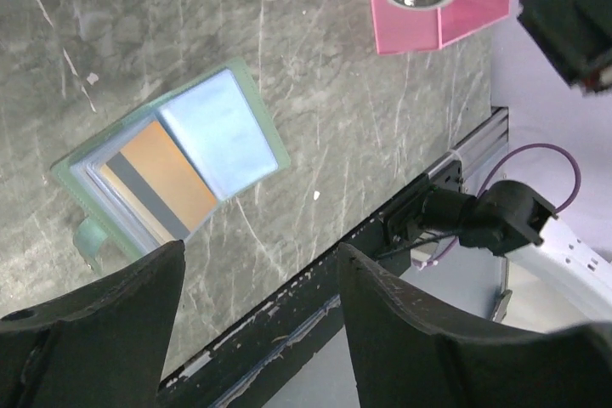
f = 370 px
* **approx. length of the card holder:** 6.2 inches
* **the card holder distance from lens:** 11.3 inches
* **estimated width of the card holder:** 4.0 inches
